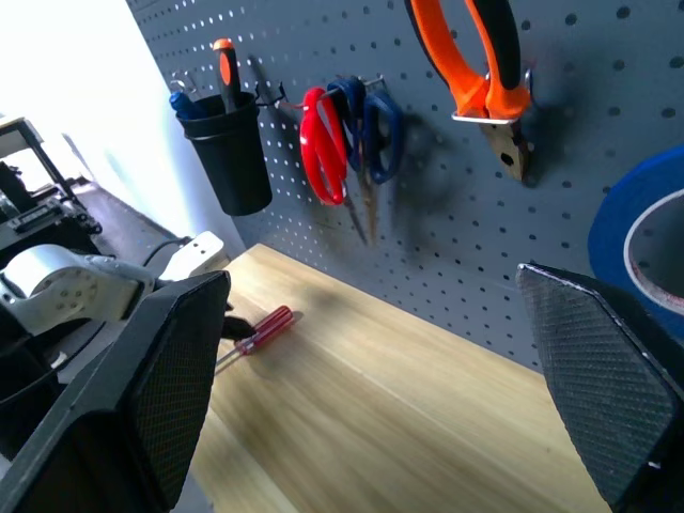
[request] Estimate depth: the spot at pixel column 269, row 235.
[reply] 73 cm
[request] which of the spot at pixel column 602, row 76 and the spot at pixel column 359, row 337 does the camera see from farther away
[reply] the spot at pixel column 359, row 337
[request] Looking at this photo, what's the depth of the spot at pixel column 190, row 125?
[reply] 40 cm
[request] Between the spot at pixel column 605, row 412 and the spot at pixel column 379, row 171, which is further from where the shot was taken?
[reply] the spot at pixel column 379, row 171
[request] Does the spot at pixel column 366, row 169 fall at a range of less than 20 cm from the camera? Yes or no?
[reply] no
